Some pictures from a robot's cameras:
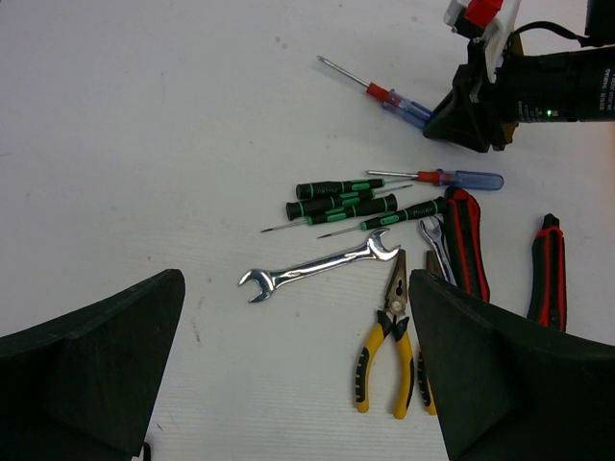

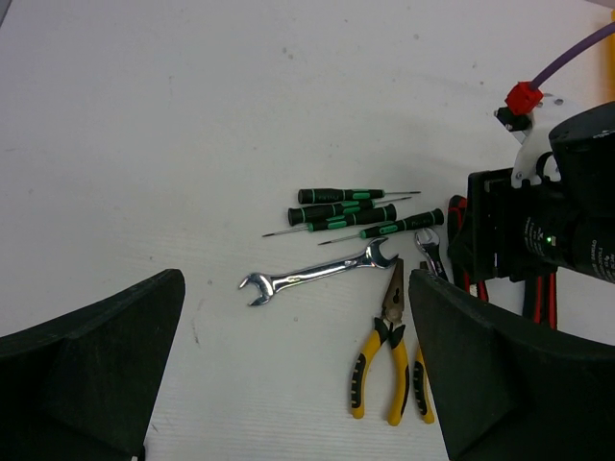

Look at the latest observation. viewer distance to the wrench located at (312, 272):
15.1 inches.
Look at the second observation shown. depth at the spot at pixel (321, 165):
16.6 inches.
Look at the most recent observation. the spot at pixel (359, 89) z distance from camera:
18.1 inches.
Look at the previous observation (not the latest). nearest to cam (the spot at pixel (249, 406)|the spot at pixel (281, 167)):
The spot at pixel (249, 406).
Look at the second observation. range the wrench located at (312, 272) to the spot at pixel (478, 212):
6.6 inches.
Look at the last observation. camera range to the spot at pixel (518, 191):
12.0 inches.
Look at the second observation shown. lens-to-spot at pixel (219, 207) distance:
15.2 inches.
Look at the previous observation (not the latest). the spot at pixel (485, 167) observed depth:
17.5 inches.
